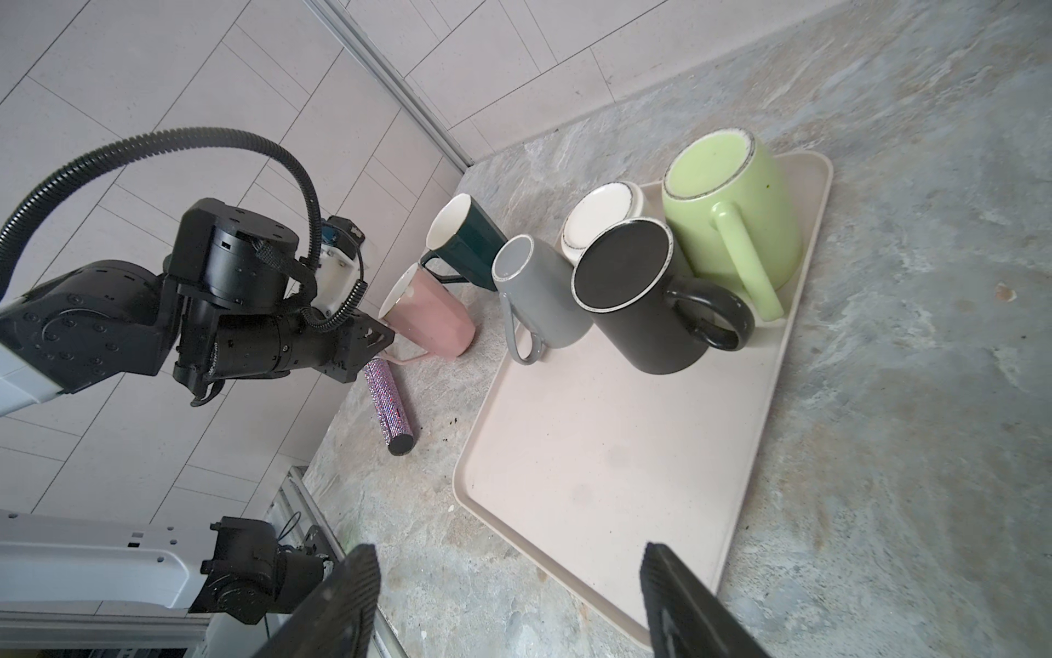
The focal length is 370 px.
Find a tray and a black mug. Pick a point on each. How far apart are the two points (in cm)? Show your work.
Tray: at (608, 455), depth ≈ 31.6 cm
Black mug: at (633, 279), depth ≈ 25.7 cm
Offset in the image plane ≈ 13.0 cm
Depth offset = 31.6 - 25.7 = 5.9 cm
Distance = sqrt(offset in the image plane^2 + depth offset^2) = sqrt(13.0^2 + 5.9^2) = 14.3 cm
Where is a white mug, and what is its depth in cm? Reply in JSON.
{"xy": [615, 202], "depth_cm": 32.7}
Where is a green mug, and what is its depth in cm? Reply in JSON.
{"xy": [725, 193], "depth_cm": 23.3}
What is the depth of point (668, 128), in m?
0.454
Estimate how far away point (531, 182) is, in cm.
62.3
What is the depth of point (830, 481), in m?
0.220
